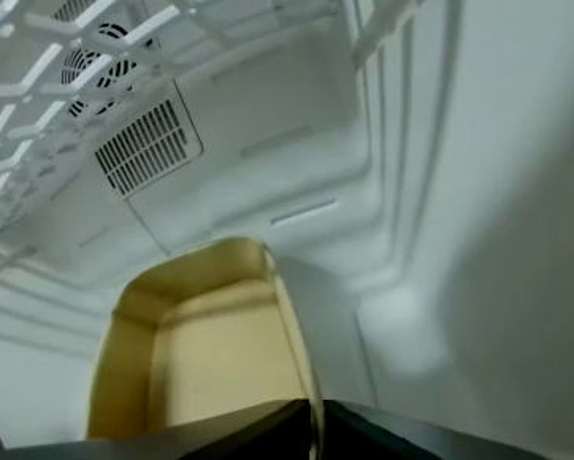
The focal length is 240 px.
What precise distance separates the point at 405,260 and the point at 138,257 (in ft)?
0.830

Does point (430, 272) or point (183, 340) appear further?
point (183, 340)

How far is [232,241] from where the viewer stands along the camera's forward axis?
0.172 metres

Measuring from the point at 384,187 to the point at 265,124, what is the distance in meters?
0.100

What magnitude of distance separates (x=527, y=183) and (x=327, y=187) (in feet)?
0.511

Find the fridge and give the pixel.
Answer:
[552, 202]

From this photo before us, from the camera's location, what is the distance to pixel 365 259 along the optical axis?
8.21 inches

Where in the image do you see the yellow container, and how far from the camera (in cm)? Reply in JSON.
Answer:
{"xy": [195, 364], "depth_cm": 14.7}

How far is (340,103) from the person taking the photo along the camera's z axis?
16.8cm

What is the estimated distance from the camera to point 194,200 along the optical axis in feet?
0.686

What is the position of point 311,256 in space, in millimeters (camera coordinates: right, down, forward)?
(22, 23, 217)

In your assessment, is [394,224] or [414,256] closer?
[414,256]

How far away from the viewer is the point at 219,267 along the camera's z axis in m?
0.179

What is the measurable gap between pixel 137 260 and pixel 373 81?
0.841 feet

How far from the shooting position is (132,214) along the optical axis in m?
0.217

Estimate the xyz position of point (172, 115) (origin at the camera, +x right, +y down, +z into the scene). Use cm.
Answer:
(-9.1, -9.4, 18.4)

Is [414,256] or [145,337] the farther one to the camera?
[145,337]

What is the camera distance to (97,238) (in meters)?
0.228

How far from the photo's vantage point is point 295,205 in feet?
0.664
